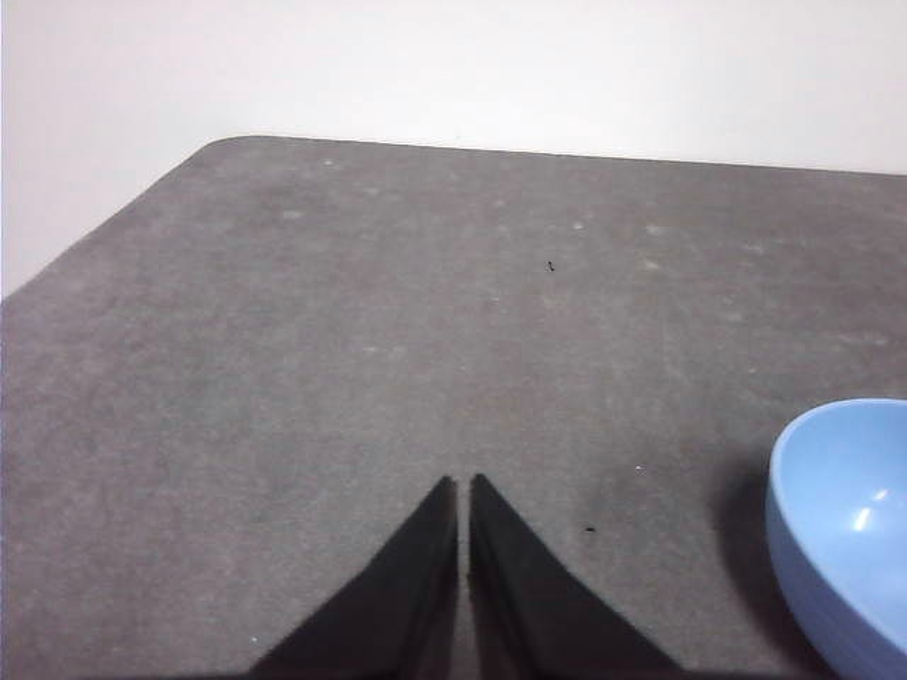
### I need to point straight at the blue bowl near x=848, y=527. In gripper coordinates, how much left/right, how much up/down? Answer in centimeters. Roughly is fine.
16 centimeters to the right; 9 centimeters down

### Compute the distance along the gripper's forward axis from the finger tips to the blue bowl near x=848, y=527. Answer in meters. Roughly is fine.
roughly 0.12 meters

